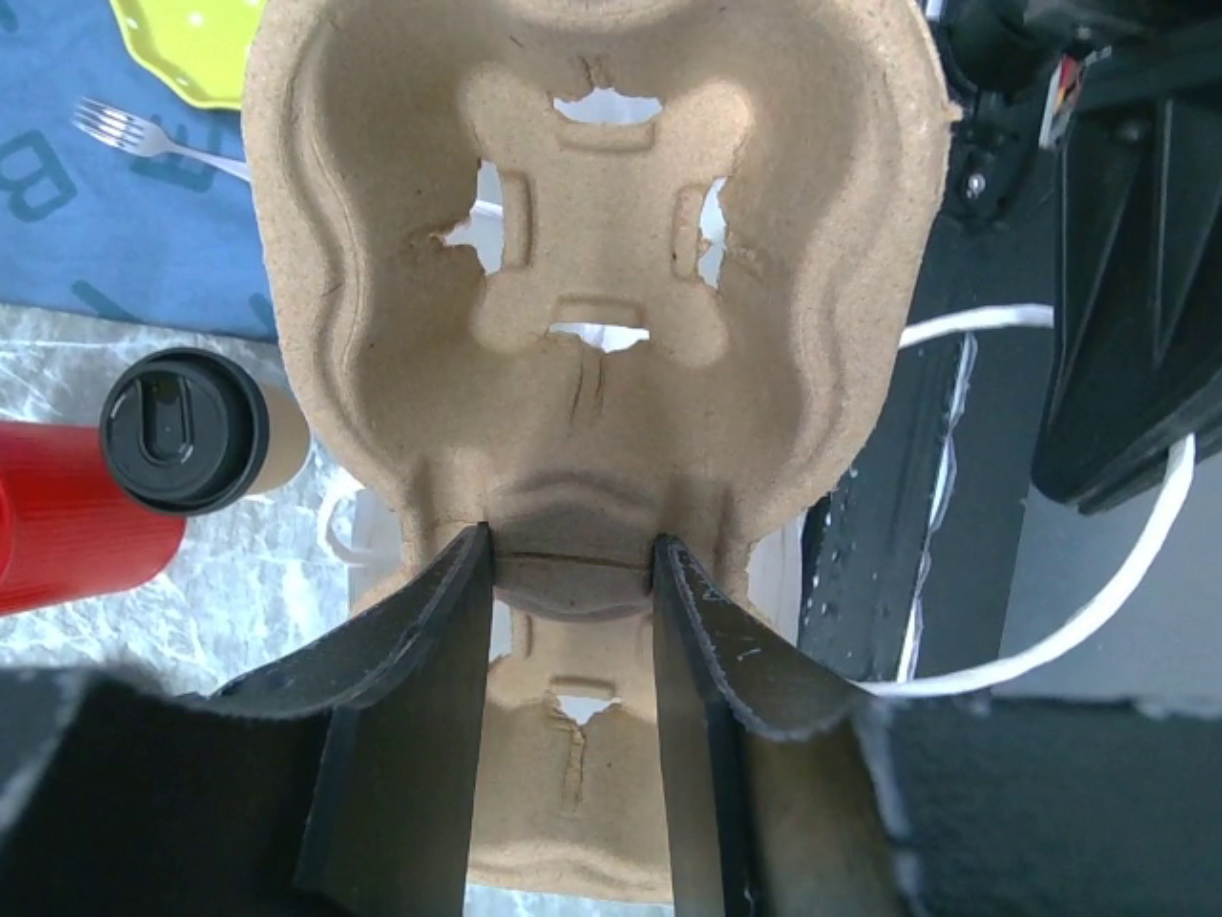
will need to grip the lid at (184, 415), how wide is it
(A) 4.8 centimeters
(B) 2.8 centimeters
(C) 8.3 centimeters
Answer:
(C) 8.3 centimeters
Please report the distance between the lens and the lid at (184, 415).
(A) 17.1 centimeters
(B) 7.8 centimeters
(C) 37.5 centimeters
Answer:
(C) 37.5 centimeters
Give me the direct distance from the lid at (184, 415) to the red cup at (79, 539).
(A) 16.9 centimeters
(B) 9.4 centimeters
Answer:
(B) 9.4 centimeters
